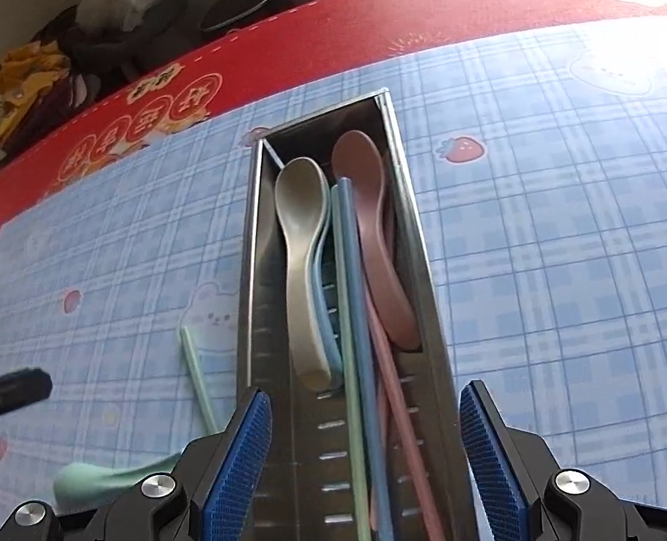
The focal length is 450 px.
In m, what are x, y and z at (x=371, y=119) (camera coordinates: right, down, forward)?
(0.024, -0.097, 0.280)

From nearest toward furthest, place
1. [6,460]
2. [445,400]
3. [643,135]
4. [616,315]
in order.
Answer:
1. [445,400]
2. [616,315]
3. [643,135]
4. [6,460]

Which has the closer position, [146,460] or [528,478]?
[528,478]

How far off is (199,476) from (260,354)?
0.429 feet

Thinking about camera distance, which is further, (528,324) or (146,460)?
(146,460)

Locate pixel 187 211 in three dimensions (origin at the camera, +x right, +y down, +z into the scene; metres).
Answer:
(-0.119, -0.048, 0.353)

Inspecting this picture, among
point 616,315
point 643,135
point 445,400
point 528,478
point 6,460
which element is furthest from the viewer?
point 6,460

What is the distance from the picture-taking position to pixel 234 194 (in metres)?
0.338

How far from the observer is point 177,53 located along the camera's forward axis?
117.9cm

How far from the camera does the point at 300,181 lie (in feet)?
0.905

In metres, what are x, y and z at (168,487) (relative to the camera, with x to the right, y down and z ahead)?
(-0.032, 0.040, 0.075)

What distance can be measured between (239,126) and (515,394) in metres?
0.324

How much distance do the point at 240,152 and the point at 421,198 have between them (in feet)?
0.572

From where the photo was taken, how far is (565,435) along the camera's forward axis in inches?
6.53

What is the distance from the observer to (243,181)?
341 millimetres

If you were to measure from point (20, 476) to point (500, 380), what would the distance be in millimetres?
375

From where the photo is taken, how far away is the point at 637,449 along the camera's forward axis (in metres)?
0.148

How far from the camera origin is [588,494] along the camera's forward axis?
0.218ft

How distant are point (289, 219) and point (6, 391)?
0.192 m

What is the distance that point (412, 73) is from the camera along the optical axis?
0.335 meters

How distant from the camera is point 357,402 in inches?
8.03

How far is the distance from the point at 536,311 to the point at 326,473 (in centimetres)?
12.7

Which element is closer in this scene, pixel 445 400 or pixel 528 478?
pixel 528 478
